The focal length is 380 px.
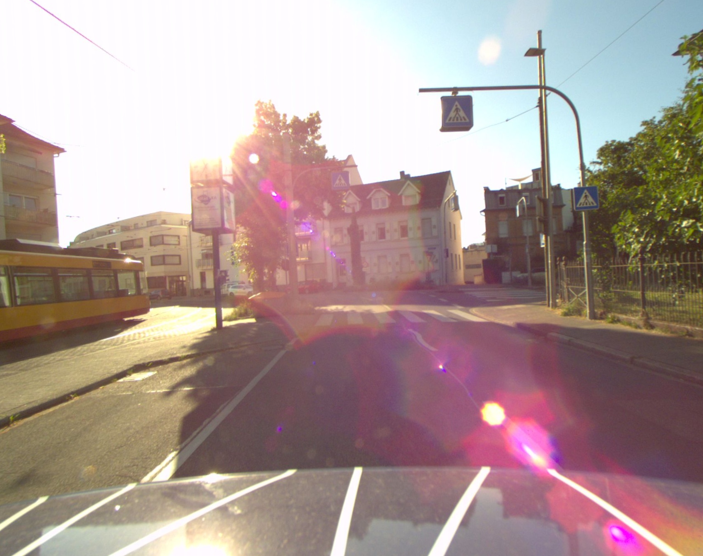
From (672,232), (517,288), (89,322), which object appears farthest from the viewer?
(517,288)

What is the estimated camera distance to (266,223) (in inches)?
865

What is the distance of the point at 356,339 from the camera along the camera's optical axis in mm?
9694

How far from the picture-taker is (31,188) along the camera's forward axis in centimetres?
2966

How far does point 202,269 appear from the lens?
53244 millimetres

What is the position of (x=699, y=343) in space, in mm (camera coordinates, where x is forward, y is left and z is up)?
(6457, -6083, -1137)

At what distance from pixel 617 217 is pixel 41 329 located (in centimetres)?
1835

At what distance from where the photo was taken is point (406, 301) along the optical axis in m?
20.6

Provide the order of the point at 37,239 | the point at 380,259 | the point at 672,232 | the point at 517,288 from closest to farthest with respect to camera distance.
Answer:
1. the point at 672,232
2. the point at 517,288
3. the point at 37,239
4. the point at 380,259

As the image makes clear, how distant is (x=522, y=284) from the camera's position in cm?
2963

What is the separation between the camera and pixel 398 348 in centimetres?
847

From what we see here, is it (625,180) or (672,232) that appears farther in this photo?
(625,180)

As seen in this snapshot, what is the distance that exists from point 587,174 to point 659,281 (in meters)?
29.4

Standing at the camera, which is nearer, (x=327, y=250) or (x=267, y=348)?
(x=267, y=348)

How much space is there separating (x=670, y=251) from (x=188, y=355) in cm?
1062

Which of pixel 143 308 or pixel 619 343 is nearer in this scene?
pixel 619 343

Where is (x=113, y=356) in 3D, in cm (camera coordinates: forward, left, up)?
(925, 577, -189)

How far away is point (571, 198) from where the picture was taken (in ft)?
31.0

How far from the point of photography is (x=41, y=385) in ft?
21.7

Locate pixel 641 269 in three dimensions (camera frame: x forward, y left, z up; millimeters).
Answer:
(7799, -6120, 168)

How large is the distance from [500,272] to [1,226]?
139 feet

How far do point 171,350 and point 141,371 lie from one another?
1895 mm

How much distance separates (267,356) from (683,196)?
9013 mm
